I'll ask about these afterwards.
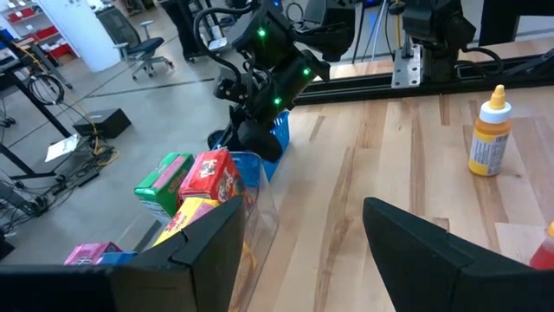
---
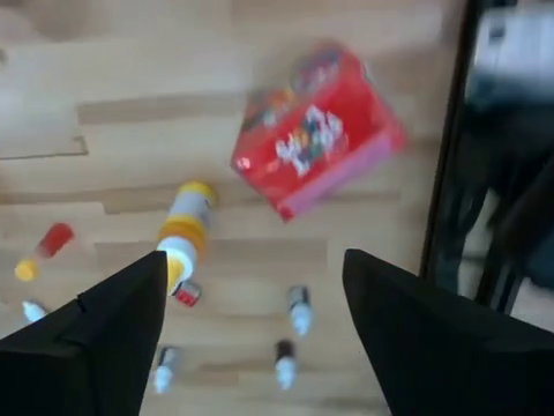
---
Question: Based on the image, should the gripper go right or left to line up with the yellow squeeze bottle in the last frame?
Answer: left

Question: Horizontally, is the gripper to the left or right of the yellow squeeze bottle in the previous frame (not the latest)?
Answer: left

